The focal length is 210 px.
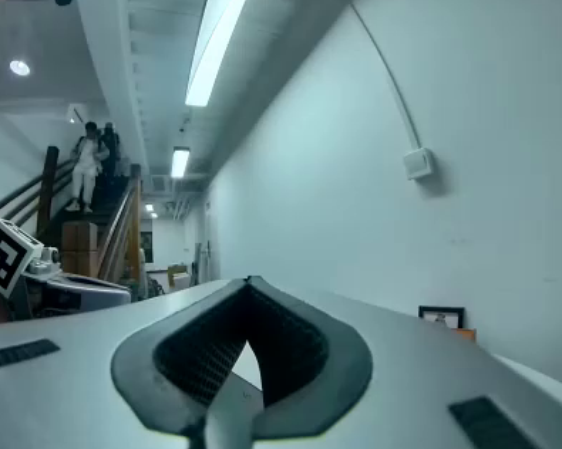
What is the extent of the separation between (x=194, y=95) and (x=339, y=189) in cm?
123.5

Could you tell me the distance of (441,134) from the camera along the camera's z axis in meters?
0.58

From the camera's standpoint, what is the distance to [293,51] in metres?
1.17

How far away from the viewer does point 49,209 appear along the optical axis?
7.002 ft

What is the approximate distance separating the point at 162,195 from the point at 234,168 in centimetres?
238.2

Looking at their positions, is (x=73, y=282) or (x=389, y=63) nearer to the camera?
(x=73, y=282)

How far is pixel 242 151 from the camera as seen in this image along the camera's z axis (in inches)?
86.18

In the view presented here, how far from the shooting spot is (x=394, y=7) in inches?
21.29

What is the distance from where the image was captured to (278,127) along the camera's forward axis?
58.19 inches

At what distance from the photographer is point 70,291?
175mm

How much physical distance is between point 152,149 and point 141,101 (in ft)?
4.30

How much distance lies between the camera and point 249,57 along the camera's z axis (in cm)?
142.7

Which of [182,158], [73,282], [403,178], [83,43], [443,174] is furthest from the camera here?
[182,158]

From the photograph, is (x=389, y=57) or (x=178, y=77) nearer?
(x=389, y=57)

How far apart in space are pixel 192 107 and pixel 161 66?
69.5 cm

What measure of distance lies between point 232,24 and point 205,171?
3321 mm

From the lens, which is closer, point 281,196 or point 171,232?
point 281,196

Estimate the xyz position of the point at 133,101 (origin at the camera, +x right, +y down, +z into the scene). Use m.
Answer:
(-1.327, -1.066, 1.432)

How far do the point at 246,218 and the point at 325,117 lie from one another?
4.594ft

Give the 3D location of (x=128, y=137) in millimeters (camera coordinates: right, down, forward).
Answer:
(-1765, -957, 1963)

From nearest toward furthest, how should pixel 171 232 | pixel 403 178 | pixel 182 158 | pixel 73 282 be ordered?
pixel 73 282
pixel 403 178
pixel 182 158
pixel 171 232

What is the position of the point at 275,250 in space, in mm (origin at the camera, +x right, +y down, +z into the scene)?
(-42, 206, 1707)

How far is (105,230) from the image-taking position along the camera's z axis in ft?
4.86
